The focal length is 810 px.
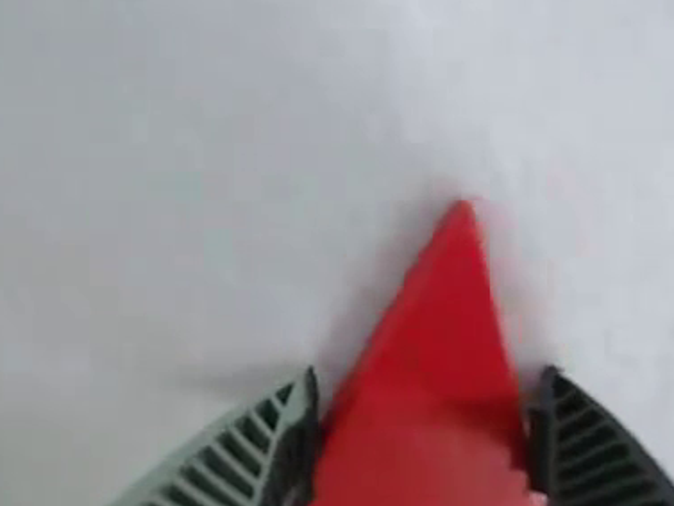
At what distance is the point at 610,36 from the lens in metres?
0.102

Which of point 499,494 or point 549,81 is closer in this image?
point 549,81

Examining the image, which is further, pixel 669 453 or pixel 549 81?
pixel 669 453

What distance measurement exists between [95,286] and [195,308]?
1.5cm

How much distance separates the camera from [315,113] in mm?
107

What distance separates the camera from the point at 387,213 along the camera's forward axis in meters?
0.113

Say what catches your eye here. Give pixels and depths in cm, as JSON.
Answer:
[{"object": "red triangle", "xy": [429, 438], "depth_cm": 12.1}]

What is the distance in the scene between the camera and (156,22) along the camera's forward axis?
0.104 metres

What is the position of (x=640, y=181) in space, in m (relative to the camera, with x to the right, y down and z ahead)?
(0.042, -0.010, 0.109)

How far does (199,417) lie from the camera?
0.419 ft

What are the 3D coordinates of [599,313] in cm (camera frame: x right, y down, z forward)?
(3.9, 0.9, 11.7)

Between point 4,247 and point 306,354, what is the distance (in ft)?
0.150

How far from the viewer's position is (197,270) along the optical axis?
0.386 ft

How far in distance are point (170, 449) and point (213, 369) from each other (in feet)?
0.055

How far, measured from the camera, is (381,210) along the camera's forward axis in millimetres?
112

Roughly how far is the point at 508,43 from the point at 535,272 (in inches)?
1.29

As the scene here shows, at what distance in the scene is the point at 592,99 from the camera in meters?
0.105
